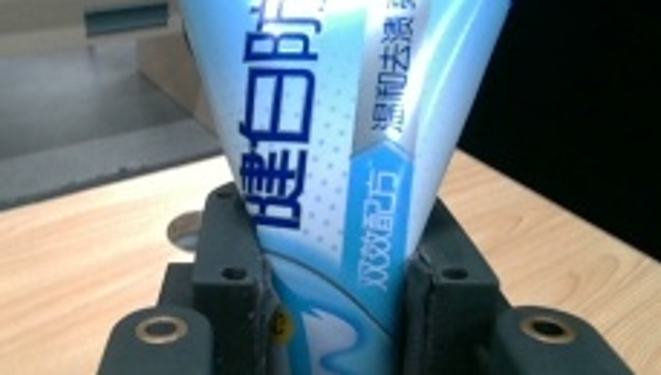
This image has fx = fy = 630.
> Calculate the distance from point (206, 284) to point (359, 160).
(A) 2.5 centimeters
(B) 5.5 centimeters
A
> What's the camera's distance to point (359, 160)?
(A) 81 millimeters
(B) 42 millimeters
A
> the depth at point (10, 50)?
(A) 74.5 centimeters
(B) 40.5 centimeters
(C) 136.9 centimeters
C
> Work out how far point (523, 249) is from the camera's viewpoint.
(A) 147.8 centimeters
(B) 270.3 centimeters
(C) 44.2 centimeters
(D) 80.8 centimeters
C
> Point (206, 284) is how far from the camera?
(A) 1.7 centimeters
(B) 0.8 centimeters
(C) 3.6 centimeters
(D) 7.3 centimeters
D
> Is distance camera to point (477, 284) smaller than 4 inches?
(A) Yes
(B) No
A
